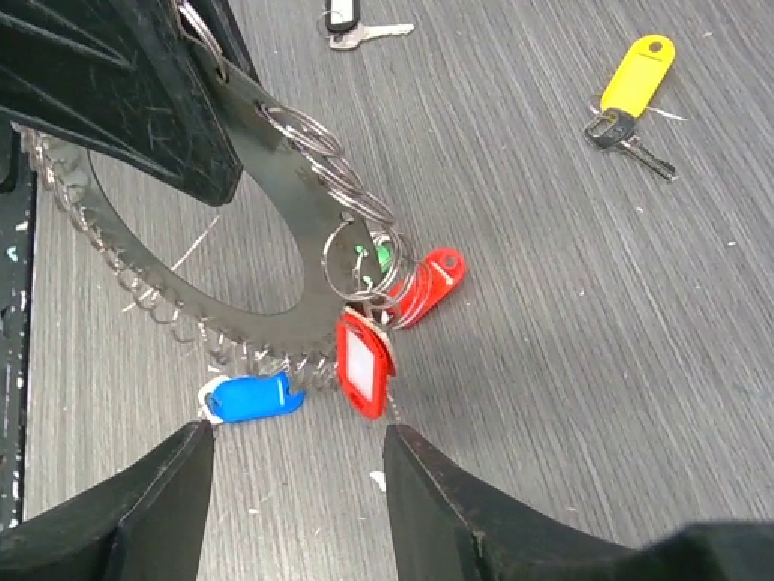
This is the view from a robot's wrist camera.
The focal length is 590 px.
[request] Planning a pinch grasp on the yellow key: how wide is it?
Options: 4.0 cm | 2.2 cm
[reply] 2.2 cm
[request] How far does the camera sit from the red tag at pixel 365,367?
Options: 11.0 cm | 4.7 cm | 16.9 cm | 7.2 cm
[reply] 16.9 cm
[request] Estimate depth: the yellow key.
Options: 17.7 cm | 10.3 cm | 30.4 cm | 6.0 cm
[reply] 30.4 cm
